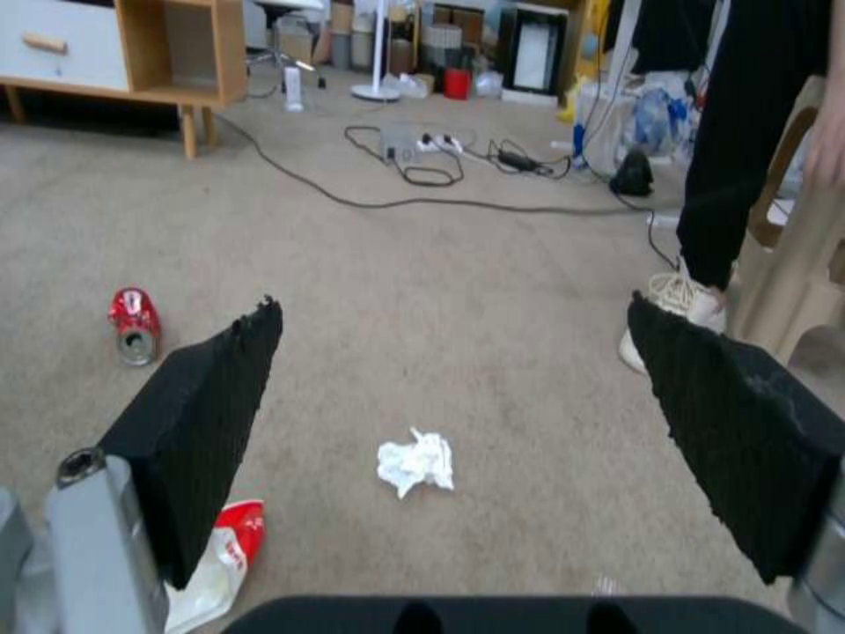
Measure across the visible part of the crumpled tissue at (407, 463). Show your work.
Actual size: about 10.8 cm
Edge pixels: (377, 469), (452, 455)
Size in pixels = sqrt((452 - 377)^2 + (469 - 455)^2) = 76 px
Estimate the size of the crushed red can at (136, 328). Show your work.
Actual size: about 13.5 cm
Edge pixels: (123, 288), (149, 364)
Size in pixels = sqrt((149 - 123)^2 + (364 - 288)^2) = 80 px
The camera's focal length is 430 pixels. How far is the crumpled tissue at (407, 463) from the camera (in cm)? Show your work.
Depth = focal length * actual size / size in pixels = 430 * 10.8 / 76 = 61.1 cm
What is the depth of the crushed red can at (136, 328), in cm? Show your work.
Depth = focal length * actual size / size in pixels = 430 * 13.5 / 80 = 72.6 cm
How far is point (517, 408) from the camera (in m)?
0.732
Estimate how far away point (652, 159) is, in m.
2.373
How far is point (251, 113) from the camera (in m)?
2.145
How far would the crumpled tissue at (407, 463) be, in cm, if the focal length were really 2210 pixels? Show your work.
Depth = focal length * actual size / size in pixels = 2210 * 10.8 / 76 = 314.1 cm
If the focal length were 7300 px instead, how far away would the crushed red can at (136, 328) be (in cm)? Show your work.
Depth = focal length * actual size / size in pixels = 7300 * 13.5 / 80 = 1231.9 cm
